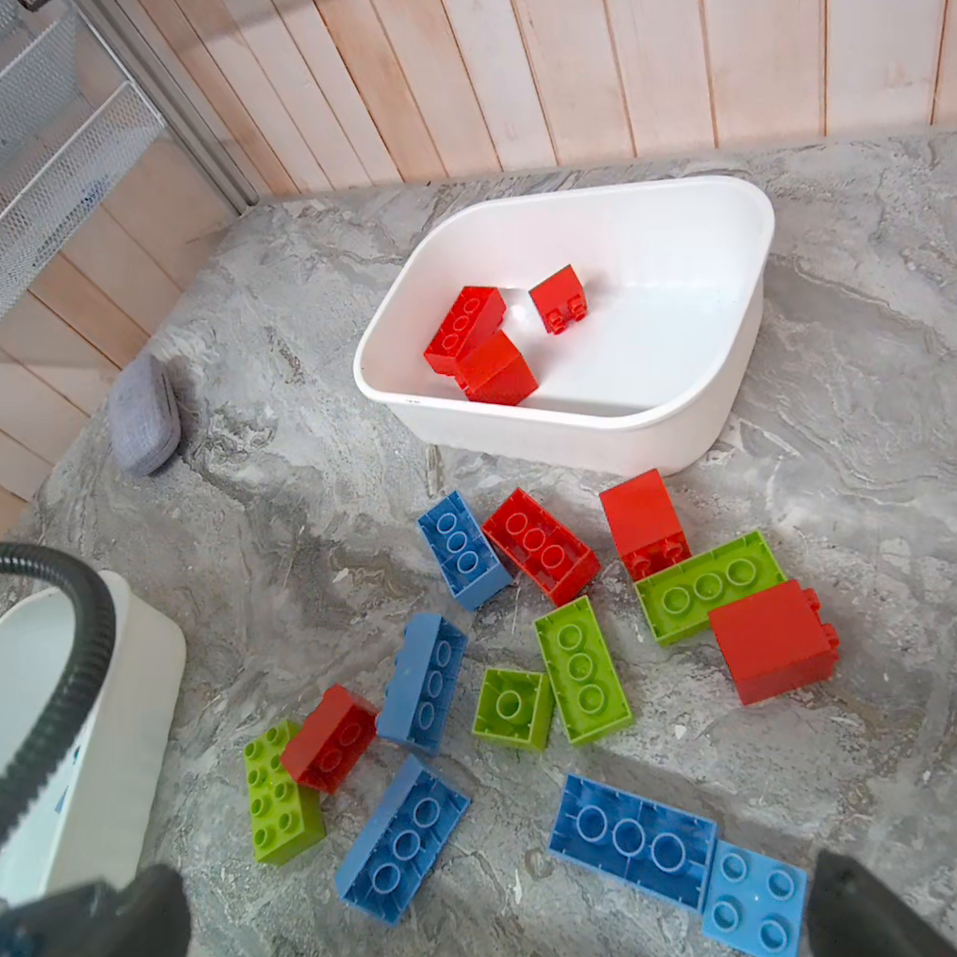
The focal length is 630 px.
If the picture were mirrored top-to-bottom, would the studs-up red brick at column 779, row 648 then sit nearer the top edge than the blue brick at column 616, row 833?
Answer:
no
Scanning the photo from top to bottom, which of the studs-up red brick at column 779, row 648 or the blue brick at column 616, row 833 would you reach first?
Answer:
the studs-up red brick
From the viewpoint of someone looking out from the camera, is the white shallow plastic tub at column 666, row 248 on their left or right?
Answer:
right
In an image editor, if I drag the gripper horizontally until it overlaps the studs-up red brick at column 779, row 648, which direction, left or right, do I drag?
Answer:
right
